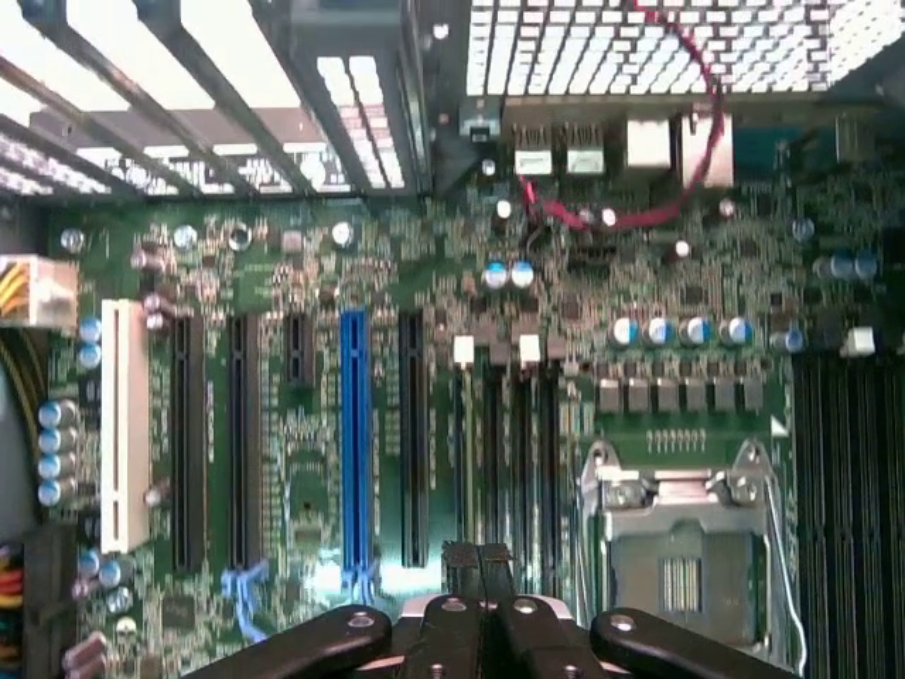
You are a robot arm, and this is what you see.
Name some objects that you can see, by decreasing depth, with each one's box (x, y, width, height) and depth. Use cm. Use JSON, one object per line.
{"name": "black expansion slot", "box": [228, 314, 35, 256], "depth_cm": 20.4}
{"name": "black memory slot", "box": [510, 375, 23, 218], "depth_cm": 20.4}
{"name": "black expansion slot", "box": [481, 366, 24, 177], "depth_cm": 20.3}
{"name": "black memory slot", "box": [539, 361, 24, 236], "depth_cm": 20.3}
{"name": "black memory slot", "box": [397, 310, 33, 257], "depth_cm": 20.2}
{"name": "blue capacitor", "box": [771, 328, 34, 26], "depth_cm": 20.1}
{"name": "black expansion slot", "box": [168, 317, 38, 256], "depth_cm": 20.1}
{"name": "black expansion slot", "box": [283, 313, 32, 75], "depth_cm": 20.1}
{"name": "green computer motherboard", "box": [51, 175, 846, 504], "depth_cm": 20.0}
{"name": "blue capacitor", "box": [854, 250, 26, 30], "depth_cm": 20.0}
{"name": "blue expansion slot", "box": [341, 310, 32, 278], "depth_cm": 19.9}
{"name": "blue capacitor", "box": [720, 317, 32, 30], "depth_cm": 19.9}
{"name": "blue capacitor", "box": [679, 317, 32, 30], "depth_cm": 19.9}
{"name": "blue capacitor", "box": [482, 262, 27, 28], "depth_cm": 19.9}
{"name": "blue capacitor", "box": [78, 317, 24, 27], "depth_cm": 19.9}
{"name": "blue capacitor", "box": [643, 317, 30, 30], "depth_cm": 19.9}
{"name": "blue capacitor", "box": [76, 344, 26, 27], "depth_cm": 19.8}
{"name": "blue capacitor", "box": [78, 549, 24, 31], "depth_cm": 19.6}
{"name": "white expansion slot", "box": [100, 300, 51, 253], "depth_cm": 19.4}

